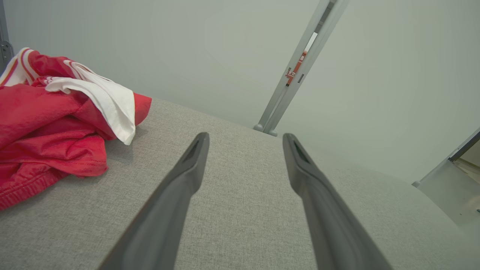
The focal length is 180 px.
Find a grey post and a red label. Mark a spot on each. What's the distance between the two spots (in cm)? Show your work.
Grey post: pixel (282, 103), depth ≈ 73.6 cm
Red label: pixel (297, 67), depth ≈ 66.5 cm
Difference in the image plane ≈ 12.7 cm
Depth difference = 73.6 − 66.5 = 7.1 cm
Distance = √(difference in the image plane² + depth difference²) = √(12.7² + 7.1²) = 14.5 cm
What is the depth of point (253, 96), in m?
0.724
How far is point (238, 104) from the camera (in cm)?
74.2
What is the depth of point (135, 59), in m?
0.647
